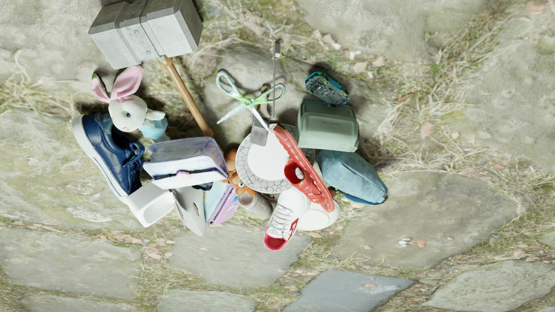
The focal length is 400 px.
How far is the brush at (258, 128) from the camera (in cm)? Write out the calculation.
Edge pixels: (261, 113), (256, 144)
True size parallel to the image plane ≈ 6.8 cm
Size in pixels = √((261 - 256)² + (144 - 113)²) = 31 px
Distance from the camera = focal length × true size / size in pixels = 400 × 6.8 / 31 = 87.7 cm
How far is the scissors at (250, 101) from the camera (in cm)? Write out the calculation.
Edge pixels: (215, 77), (285, 93)
True size parallel to the image plane ≈ 14.6 cm
Size in pixels = √((285 - 215)² + (93 - 77)²) = 72 px
Distance from the camera = focal length × true size / size in pixels = 400 × 14.6 / 72 = 81.1 cm
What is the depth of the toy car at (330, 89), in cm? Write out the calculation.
Edge pixels: (308, 76), (346, 103)
True size parallel to the image plane ≈ 9.3 cm
Size in pixels = √((346 - 308)² + (103 - 76)²) = 47 px
Distance from the camera = focal length × true size / size in pixels = 400 × 9.3 / 47 = 79.1 cm
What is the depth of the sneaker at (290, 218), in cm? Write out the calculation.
Edge pixels: (300, 191), (268, 248)
True size parallel to the image plane ≈ 17.7 cm
Size in pixels = √((300 - 268)² + (248 - 191)²) = 65 px
Distance from the camera = focal length × true size / size in pixels = 400 × 17.7 / 65 = 108.9 cm
